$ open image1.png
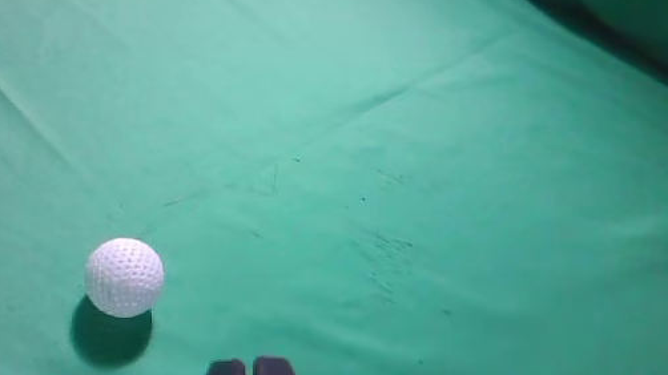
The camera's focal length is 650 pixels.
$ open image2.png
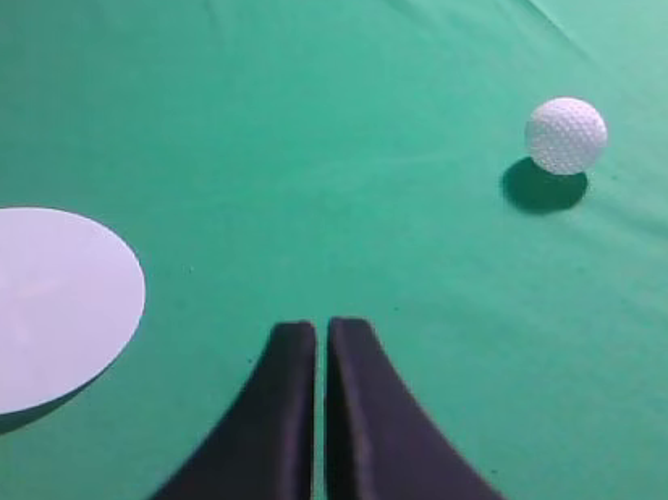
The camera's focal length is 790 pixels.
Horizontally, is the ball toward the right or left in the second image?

Right

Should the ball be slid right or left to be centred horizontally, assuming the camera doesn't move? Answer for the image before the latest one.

Right

